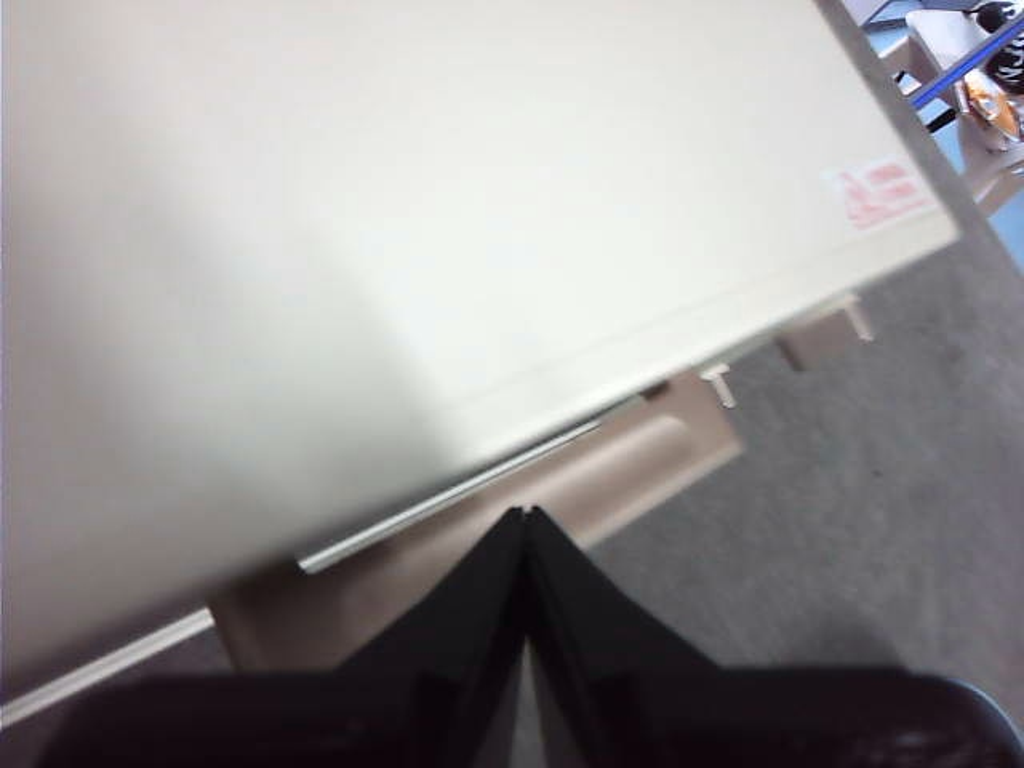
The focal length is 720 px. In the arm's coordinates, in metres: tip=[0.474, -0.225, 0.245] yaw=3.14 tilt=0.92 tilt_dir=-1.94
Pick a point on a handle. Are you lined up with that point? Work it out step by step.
Handle: at (445, 544)
Where the gripper would land if it went straight down: (485, 583)
Gap right in the picture ~ -0.004 m
Gap up in the picture ~ 0.010 m
Picture right, in the arm's axes = (cos(yaw), sin(yaw)) = (cos(3.14), sin(3.14)) = (-1.000, 0.002)
Picture up, in the arm's axes = (-sin(yaw), cos(yaw)) = (-0.002, -1.000)
Move = gap right * picture right + gap up * picture up = -0.004 * (-1.000, 0.002) + 0.010 * (-0.002, -1.000) = (0.004, -0.010) m
New position = tip + move = (0.474, -0.225) + (0.004, -0.010) = (0.478, -0.235) m
Distance to move = sqrt(0.004**2 + (-0.010)**2) = 0.011 m
Lined up (within 0.02 m)? 0.011 < 0.02, so yes
